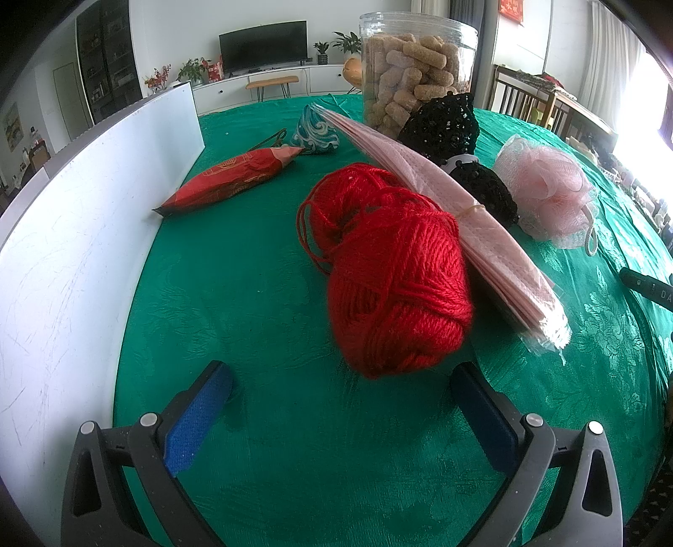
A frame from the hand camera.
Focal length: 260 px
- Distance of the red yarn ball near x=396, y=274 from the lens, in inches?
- 3.2 in
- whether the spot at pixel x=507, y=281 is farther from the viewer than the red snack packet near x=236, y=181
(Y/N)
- N
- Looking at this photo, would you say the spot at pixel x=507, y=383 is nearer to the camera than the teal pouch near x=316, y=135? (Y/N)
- Y
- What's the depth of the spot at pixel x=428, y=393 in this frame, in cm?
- 11.0 cm
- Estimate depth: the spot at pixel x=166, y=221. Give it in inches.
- 7.5 in
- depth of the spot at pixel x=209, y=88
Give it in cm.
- 175.3 cm
